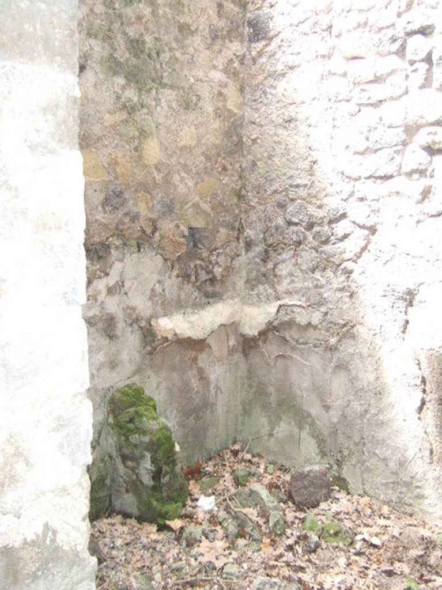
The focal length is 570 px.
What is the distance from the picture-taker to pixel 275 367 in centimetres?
353

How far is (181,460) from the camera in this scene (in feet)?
11.1

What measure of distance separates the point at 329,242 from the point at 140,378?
128 cm

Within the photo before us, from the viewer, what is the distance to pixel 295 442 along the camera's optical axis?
3.47 m

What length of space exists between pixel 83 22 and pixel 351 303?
6.39 ft

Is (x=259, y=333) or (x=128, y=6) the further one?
(x=259, y=333)

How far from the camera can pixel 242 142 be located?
3.51 metres

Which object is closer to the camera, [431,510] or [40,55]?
[40,55]

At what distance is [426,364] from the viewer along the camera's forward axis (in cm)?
288

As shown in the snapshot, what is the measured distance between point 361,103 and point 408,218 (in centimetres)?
65

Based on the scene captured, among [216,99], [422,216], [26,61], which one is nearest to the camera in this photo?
[26,61]

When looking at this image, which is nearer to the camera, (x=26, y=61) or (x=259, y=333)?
(x=26, y=61)

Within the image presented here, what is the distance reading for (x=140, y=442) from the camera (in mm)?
2840

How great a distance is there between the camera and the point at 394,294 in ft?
9.65

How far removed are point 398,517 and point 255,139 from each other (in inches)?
90.0

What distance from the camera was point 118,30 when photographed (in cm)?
279

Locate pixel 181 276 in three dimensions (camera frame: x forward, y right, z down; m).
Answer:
(3.30, -0.23, -0.11)

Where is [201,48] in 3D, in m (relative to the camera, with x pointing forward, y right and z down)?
(3.23, -0.11, -1.40)

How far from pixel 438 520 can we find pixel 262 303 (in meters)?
1.52

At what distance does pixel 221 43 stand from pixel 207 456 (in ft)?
8.21

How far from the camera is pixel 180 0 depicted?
10.1 ft

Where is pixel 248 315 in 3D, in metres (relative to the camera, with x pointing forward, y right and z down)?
(3.59, 0.17, 0.13)

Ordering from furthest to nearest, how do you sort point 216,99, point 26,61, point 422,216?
1. point 216,99
2. point 422,216
3. point 26,61
